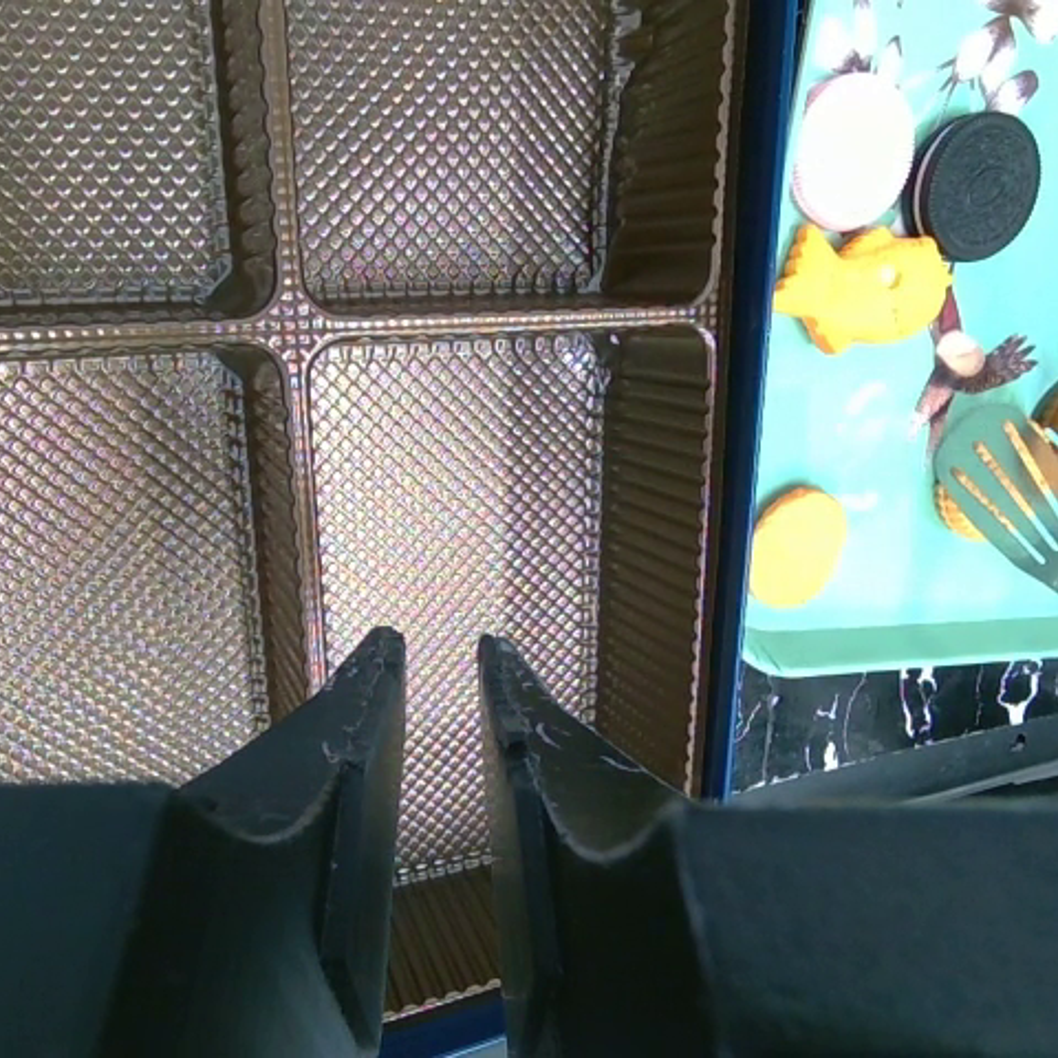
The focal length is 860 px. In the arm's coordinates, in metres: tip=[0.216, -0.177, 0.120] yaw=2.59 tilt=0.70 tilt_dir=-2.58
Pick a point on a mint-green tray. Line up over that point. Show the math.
Mint-green tray: pixel (918, 596)
Going straight down, the gripper lands at: (334, 530)
Offset right in the picture ≈ 0.233 m
Offset up in the picture ≈ -0.048 m
Picture right, in the arm's axes = (cos(yaw), sin(yaw)) = (cos(2.59), sin(2.59)) = (-0.852, 0.524)
Picture up, in the arm's axes = (-sin(yaw), cos(yaw)) = (-0.524, -0.852)
Move = offset right × picture right + offset up × picture up = 0.233 × (-0.852, 0.524) + (-0.048) × (-0.524, -0.852) = (-0.173, 0.163) m
New position = tip + move = (0.216, -0.177) + (-0.173, 0.163) = (0.043, -0.014) m
Length of the move = √((-0.173)² + 0.163²) = 0.238 m
Lined up already (within 0.02 m)? 0.238 ≥ 0.02, so no
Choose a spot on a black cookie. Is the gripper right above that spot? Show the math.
Black cookie: pixel (970, 197)
Going straight down, the gripper lands at: (334, 530)
Offset right in the picture ≈ 0.206 m
Offset up in the picture ≈ 0.095 m
Picture right, in the arm's axes = (cos(yaw), sin(yaw)) = (cos(2.59), sin(2.59)) = (-0.852, 0.524)
Picture up, in the arm's axes = (-sin(yaw), cos(yaw)) = (-0.524, -0.852)
Move = offset right × picture right + offset up × picture up = 0.206 × (-0.852, 0.524) + 0.095 × (-0.524, -0.852) = (-0.225, 0.027) m
New position = tip + move = (0.216, -0.177) + (-0.225, 0.027) = (-0.009, -0.150) m
Length of the move = √((-0.225)² + 0.027²) = 0.227 m
Lined up (within 0.02 m)? 0.227 ≥ 0.02, so no
